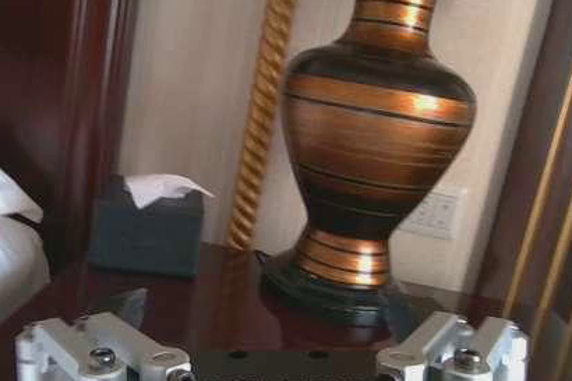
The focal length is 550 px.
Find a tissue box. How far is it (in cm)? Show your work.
Location: (155, 239)
Opposite edges: (94, 220), (201, 232)
Span in pixels = √((201 - 94)² + (232 - 220)²) = 108 px
Physical span ≈ 13.5 cm
Depth = focal length × physical span / span in pixels = 550 × 13.5 / 108 = 68.8 cm
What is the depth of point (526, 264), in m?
0.85
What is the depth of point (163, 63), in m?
0.88
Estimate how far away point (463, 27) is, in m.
0.82
